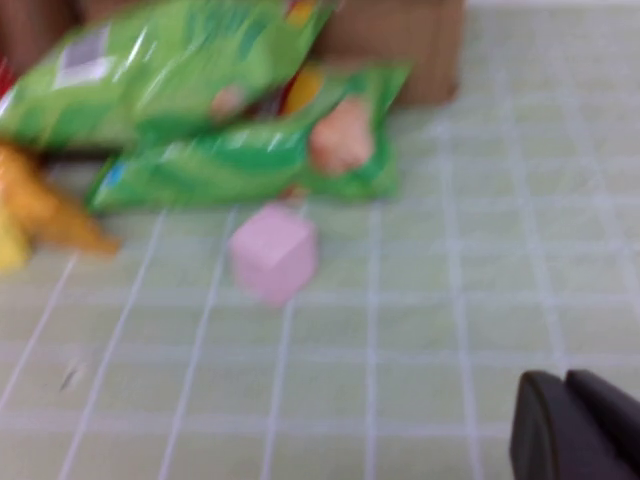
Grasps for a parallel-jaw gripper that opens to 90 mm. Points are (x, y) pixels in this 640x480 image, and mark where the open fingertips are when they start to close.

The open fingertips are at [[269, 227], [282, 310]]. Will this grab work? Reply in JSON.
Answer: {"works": false, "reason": "blocked"}

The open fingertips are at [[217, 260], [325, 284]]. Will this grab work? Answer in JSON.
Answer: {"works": true}

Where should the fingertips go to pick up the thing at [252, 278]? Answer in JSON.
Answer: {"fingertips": [[219, 262], [332, 269]]}

